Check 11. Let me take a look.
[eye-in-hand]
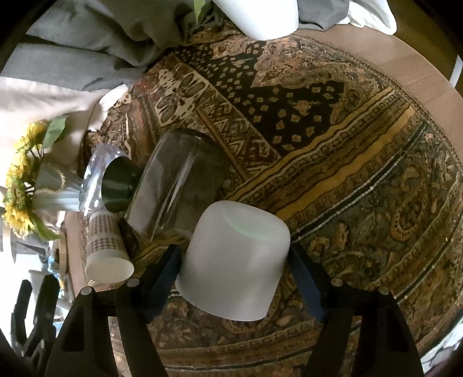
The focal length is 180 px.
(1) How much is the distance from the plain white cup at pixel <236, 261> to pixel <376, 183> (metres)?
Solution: about 0.128 m
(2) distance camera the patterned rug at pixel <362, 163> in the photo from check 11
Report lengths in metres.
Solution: about 0.122 m
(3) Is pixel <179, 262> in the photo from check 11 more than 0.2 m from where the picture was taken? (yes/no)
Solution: no
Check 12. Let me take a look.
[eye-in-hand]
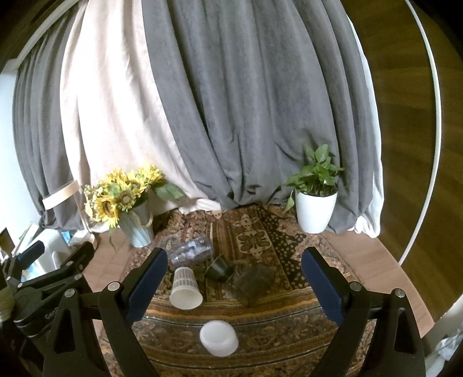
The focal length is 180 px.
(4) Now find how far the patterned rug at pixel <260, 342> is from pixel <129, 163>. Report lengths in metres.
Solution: about 0.663 m
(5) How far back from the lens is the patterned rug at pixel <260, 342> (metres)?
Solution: about 0.263 m
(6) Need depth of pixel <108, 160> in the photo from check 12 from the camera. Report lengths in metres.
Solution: about 0.536 m
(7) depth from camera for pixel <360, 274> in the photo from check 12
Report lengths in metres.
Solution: about 0.359 m
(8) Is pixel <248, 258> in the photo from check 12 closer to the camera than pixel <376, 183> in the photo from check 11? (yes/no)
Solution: no
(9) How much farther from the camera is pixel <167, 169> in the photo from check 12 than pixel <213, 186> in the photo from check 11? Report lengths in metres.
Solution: 0.427 m
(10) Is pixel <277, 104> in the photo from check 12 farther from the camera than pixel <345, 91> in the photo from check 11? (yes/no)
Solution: yes
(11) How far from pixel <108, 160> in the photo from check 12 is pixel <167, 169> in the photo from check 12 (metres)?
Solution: about 0.244 m
